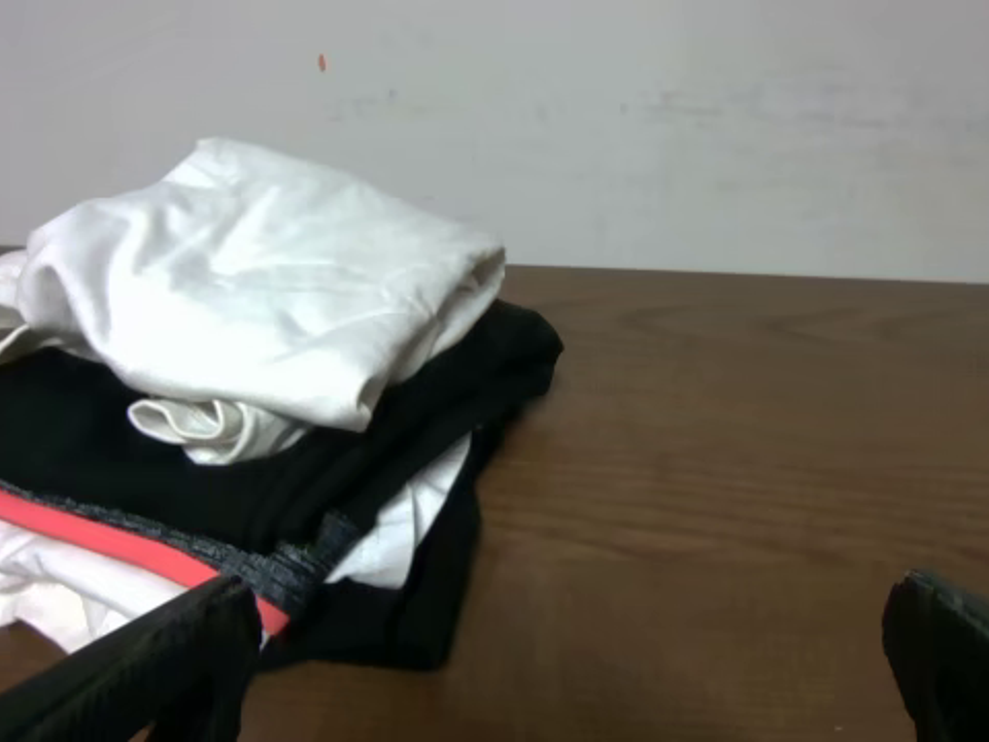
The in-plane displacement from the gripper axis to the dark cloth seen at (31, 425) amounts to 200 millimetres to the left and 53 millimetres down.
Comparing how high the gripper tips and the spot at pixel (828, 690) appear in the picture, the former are higher.
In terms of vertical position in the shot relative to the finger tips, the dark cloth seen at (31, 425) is further up.
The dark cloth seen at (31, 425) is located 250 millimetres from the end effector's fingertips.
